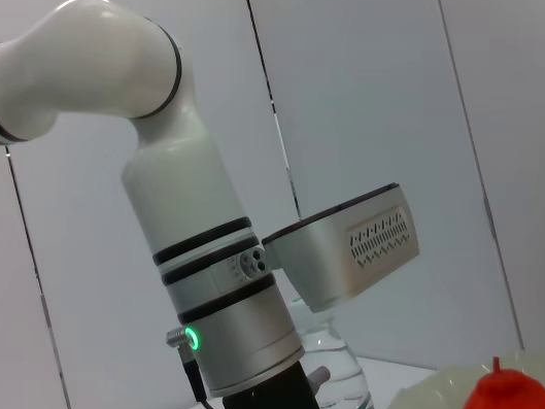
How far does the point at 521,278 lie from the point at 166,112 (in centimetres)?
45.8

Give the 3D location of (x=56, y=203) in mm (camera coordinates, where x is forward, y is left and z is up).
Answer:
(890, 301, 2)

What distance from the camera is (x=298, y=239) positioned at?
1.124ft

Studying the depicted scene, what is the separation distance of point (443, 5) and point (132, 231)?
0.532 metres

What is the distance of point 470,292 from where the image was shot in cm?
72.7

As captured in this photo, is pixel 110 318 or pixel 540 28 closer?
pixel 540 28

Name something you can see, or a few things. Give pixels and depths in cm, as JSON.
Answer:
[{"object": "white fruit plate", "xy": [426, 400], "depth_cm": 57.7}]

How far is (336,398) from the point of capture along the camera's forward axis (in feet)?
1.472

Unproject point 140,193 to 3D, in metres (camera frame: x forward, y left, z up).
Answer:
(0.355, 0.074, 0.006)

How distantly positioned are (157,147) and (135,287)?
1.982 feet

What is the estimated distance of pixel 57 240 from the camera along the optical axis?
88.8cm

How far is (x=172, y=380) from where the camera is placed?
0.934 metres

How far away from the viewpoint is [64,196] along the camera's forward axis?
2.936 feet

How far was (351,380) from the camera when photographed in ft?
1.501

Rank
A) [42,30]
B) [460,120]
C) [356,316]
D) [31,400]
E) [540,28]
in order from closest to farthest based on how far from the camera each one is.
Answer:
[42,30], [540,28], [460,120], [31,400], [356,316]

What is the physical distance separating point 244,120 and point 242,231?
2.203 ft

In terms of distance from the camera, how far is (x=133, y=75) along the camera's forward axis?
1.097 ft

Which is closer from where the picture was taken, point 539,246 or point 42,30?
point 42,30
